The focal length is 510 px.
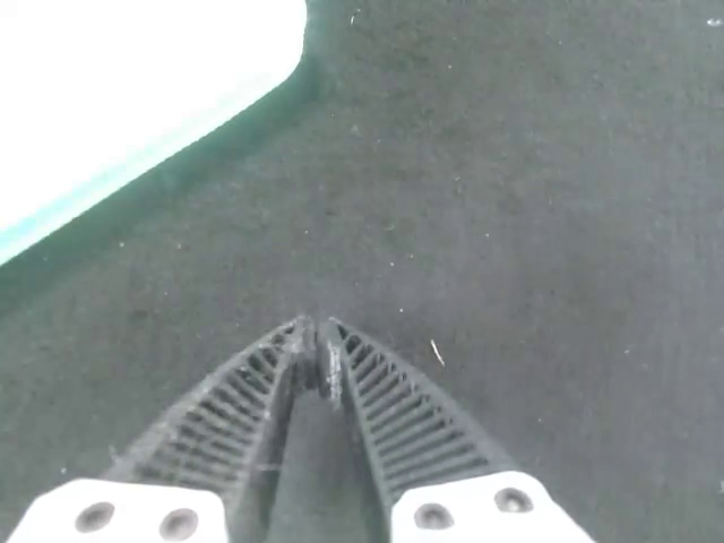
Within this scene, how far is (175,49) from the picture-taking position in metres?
0.171

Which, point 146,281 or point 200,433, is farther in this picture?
point 146,281

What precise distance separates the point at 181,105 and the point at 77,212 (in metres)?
0.046

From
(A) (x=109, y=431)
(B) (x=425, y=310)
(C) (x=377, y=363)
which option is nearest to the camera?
(C) (x=377, y=363)

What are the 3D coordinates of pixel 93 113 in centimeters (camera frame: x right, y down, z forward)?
(-8.2, -4.7, 16.1)

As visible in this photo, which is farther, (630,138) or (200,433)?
(630,138)

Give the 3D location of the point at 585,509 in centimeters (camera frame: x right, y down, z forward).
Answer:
(7.3, 7.9, 16.5)

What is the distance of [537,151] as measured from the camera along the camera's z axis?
193 millimetres

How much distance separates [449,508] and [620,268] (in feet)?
0.479

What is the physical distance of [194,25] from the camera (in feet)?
0.572

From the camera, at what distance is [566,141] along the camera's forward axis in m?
0.197

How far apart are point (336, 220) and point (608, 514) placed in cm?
13.0

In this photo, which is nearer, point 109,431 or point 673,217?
point 109,431

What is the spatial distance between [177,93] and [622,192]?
0.539 feet

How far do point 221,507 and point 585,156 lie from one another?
18.1 cm

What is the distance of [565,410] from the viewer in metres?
0.172

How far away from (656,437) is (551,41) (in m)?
0.153

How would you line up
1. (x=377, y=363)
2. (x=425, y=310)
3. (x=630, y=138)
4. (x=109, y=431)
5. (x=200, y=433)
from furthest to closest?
(x=630, y=138)
(x=425, y=310)
(x=109, y=431)
(x=377, y=363)
(x=200, y=433)

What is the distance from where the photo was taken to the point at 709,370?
7.30 inches

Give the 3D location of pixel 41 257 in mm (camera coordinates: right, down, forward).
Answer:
(-91, -2, 150)

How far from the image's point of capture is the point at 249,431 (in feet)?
0.289

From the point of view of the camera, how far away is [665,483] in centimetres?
17.2

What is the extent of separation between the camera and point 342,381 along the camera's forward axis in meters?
0.113
